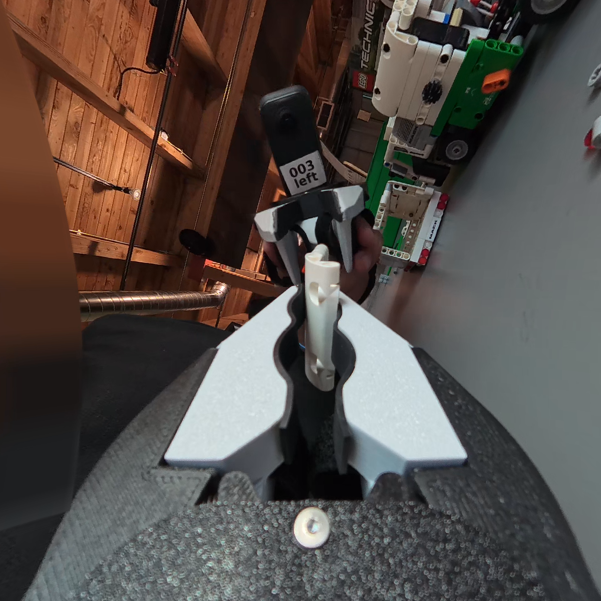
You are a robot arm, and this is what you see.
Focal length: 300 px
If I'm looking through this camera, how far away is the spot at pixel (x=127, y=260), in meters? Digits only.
3.229
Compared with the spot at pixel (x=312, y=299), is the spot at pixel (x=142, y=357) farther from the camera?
Yes.
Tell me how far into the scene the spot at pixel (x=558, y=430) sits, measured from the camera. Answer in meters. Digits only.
0.080
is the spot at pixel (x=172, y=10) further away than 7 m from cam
No.
